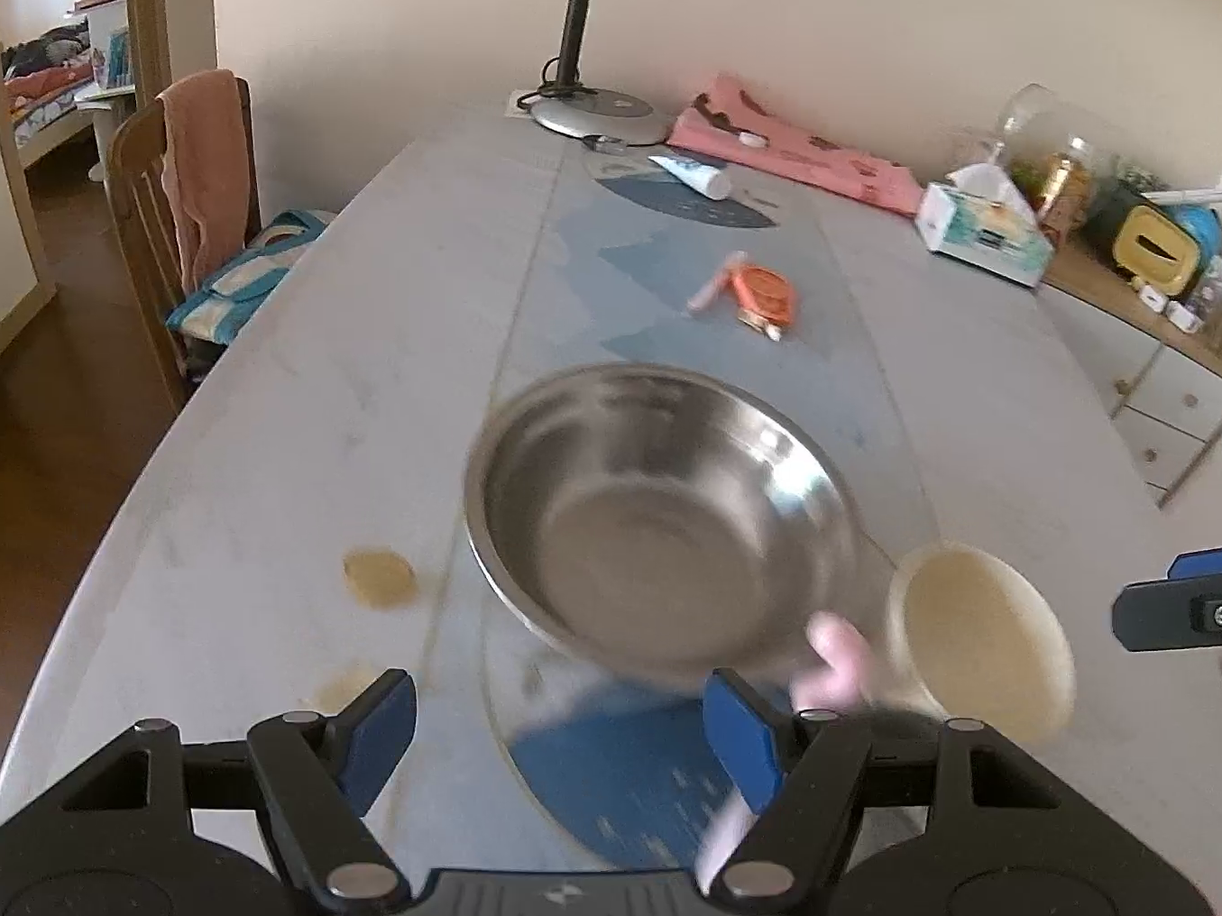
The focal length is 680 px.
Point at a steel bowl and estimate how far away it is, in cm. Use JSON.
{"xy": [666, 527], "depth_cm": 36.0}
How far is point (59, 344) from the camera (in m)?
1.490
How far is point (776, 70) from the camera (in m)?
0.827
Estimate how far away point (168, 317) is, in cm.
80.5
